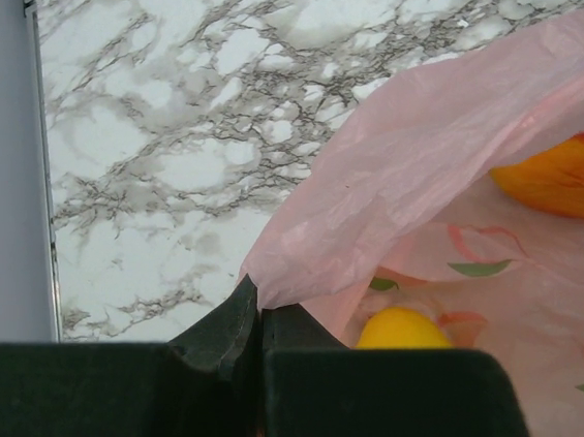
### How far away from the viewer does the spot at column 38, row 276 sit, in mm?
Roughly 488 millimeters from the viewpoint.

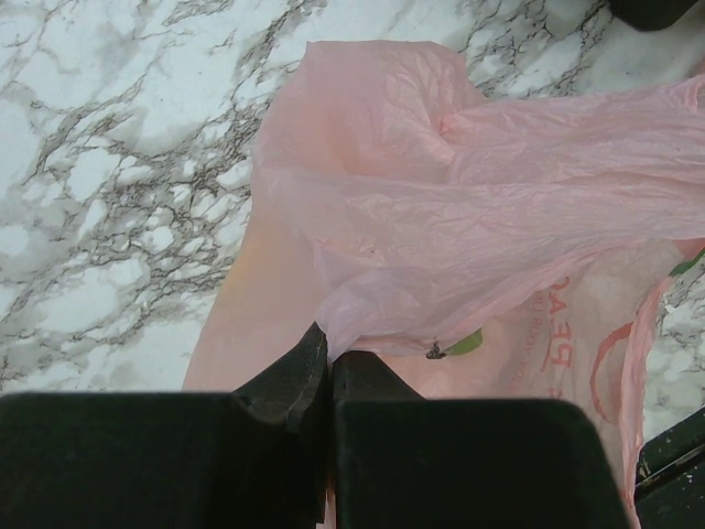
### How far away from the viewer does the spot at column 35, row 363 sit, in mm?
Roughly 390 millimeters from the viewpoint.

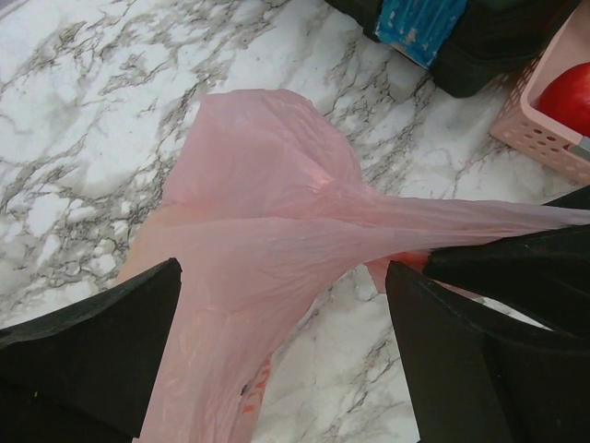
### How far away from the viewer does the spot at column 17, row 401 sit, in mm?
Roughly 64 millimeters from the viewpoint.

